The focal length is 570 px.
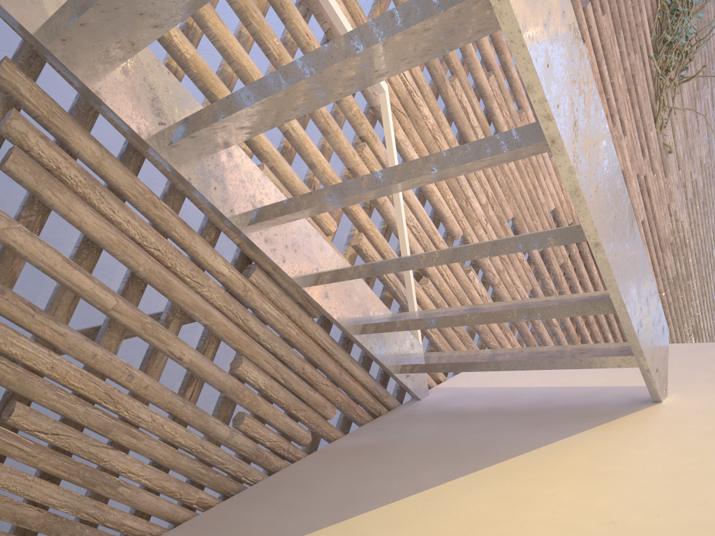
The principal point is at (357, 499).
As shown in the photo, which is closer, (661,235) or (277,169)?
(277,169)

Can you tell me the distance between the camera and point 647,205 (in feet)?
9.05

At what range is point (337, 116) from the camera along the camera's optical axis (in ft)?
3.86

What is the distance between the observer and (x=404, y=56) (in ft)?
1.99

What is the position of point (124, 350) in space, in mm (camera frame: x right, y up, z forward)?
(-1031, 656, 2544)

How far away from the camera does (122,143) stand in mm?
2406

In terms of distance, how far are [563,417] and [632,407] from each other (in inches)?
4.7

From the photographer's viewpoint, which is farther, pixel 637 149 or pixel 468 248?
pixel 637 149

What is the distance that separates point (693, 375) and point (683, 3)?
269 centimetres

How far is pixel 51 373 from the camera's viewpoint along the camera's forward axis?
29.4 inches

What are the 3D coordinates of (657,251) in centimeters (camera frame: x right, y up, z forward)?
(157, 129, 300)

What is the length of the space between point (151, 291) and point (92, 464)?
822mm

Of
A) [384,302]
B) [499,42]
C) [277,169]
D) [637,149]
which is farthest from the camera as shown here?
[637,149]

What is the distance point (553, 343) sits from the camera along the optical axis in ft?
6.70

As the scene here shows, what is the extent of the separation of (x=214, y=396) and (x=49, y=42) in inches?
88.4

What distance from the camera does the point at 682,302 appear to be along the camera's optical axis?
11.9 feet

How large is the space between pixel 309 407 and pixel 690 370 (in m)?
0.78

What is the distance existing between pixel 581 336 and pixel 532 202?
2.23 feet

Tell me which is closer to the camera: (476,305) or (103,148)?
(103,148)

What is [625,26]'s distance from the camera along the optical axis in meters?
2.25

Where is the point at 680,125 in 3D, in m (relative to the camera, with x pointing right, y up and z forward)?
(1.71, 1.98, 3.04)

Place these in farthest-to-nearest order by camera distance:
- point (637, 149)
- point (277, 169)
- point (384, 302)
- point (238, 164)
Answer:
point (637, 149)
point (384, 302)
point (277, 169)
point (238, 164)

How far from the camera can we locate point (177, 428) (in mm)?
899
